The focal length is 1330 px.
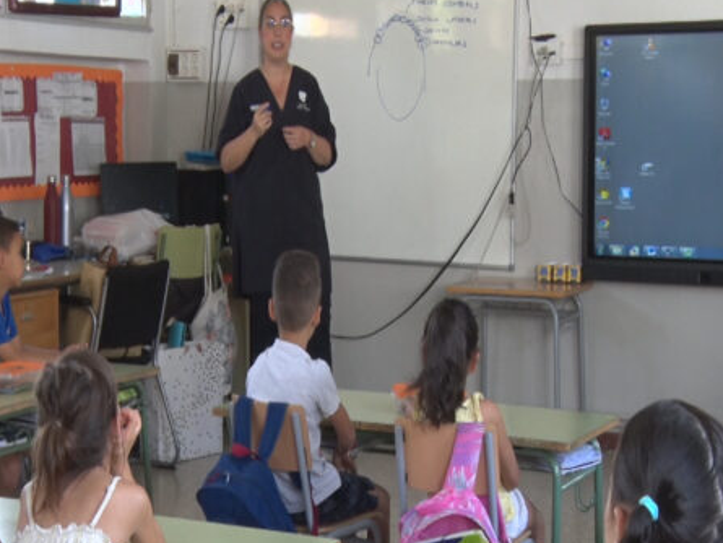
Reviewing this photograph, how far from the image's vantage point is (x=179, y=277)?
611 centimetres

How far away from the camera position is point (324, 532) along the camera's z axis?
143 inches

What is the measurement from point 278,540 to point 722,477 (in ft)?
4.13

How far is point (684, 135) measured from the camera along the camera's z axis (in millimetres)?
5847

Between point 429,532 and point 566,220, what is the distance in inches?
131

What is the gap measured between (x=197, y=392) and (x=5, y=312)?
1755 mm

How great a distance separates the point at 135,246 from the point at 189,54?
1331mm

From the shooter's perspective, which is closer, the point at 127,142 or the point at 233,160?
the point at 233,160

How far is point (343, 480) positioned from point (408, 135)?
301cm

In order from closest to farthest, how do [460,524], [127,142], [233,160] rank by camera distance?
[460,524]
[233,160]
[127,142]

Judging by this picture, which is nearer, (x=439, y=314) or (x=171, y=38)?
(x=439, y=314)

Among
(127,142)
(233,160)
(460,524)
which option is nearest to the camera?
(460,524)

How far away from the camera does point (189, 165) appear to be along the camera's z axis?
681cm

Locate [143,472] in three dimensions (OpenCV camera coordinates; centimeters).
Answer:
(-91, 83, 552)

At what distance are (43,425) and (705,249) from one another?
3.95 metres

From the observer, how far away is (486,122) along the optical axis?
20.7 ft

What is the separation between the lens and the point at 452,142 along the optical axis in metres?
6.39

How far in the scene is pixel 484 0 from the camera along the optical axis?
6.26 m

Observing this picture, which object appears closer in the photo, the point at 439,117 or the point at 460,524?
the point at 460,524

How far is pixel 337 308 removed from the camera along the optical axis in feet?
22.2

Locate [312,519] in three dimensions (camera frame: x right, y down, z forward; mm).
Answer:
(-132, 672, 3599)

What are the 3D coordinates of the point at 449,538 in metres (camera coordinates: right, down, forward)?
(0.20, 0.61, 3.04)

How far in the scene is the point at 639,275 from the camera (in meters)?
6.01
